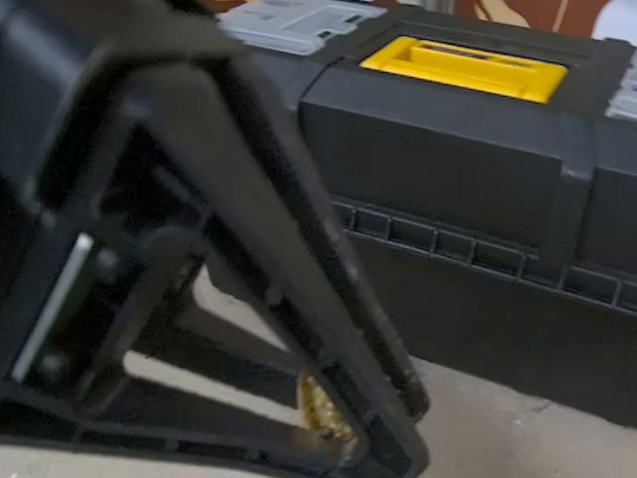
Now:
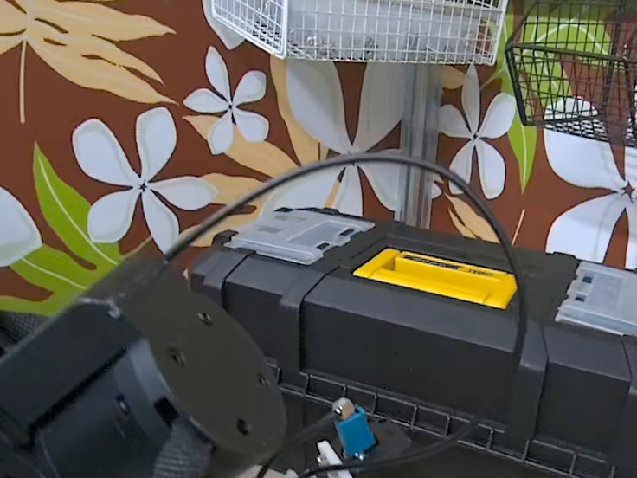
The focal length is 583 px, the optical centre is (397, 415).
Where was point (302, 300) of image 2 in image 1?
[300, 100]
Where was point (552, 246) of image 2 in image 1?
[601, 35]
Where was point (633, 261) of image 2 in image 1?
out of view
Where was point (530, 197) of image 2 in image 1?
out of view
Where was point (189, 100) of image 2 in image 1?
out of view
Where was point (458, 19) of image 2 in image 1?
out of view
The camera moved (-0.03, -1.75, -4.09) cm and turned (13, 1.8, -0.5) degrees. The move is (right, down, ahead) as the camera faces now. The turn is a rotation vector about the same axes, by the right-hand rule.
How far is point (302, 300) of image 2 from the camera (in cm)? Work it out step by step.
Match in image 1: (300, 100)
Lens distortion: small, but non-square pixels can throw off triangulation
Depth ≈ 42.9 cm
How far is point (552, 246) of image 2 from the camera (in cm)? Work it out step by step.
Match in image 1: (601, 35)
Lens distortion: small, but non-square pixels can throw off triangulation
Depth ≈ 69.4 cm
